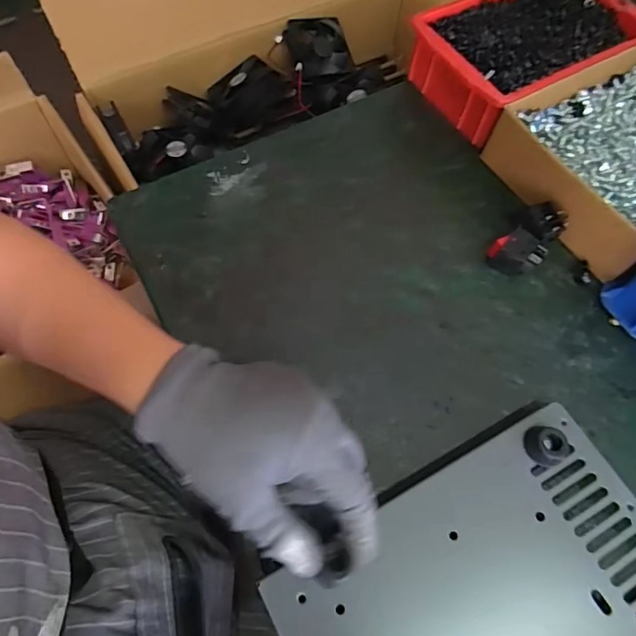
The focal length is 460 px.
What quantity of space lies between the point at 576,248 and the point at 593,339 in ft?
0.259

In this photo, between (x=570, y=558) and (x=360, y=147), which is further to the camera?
(x=360, y=147)

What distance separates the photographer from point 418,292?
37.8cm

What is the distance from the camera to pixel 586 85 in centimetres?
42.2

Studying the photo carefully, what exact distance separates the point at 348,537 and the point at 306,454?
5.6 cm

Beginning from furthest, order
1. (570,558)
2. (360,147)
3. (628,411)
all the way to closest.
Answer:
1. (360,147)
2. (628,411)
3. (570,558)

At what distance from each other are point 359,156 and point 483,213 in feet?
0.402

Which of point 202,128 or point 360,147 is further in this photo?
point 202,128

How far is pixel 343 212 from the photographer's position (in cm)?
41.3

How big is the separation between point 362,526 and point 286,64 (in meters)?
0.694

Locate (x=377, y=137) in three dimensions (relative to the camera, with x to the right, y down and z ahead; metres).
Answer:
(0.056, -0.170, 0.445)

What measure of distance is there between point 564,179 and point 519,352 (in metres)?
0.147

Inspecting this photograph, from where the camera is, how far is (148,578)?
303 millimetres

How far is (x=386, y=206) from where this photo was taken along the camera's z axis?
413 mm

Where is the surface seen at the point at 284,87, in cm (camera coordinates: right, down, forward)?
(-5.2, -35.5, 72.0)

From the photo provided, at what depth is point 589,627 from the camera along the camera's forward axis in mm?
268

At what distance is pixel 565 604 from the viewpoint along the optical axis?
27.4cm

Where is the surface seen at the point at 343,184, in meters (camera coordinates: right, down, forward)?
(0.022, -0.121, 0.424)

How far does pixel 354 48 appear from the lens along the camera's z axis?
80.6 centimetres

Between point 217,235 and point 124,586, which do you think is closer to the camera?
point 124,586

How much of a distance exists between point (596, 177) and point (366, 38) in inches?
22.43

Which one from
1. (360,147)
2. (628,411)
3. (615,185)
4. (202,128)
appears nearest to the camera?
(628,411)

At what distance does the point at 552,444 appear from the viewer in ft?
0.997
